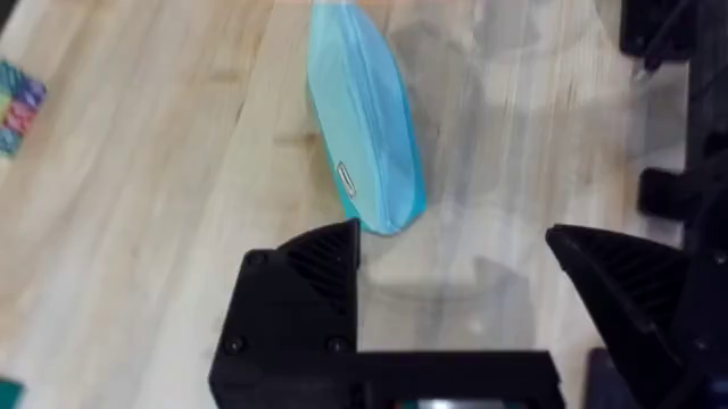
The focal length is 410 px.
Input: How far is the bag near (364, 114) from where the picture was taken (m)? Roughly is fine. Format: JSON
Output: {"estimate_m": 0.35}
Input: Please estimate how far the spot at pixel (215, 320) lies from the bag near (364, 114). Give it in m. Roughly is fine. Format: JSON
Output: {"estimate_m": 0.23}
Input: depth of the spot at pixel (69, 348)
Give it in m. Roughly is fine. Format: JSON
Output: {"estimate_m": 0.38}
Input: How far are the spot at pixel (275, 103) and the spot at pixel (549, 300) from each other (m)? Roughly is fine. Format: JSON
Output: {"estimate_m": 0.34}
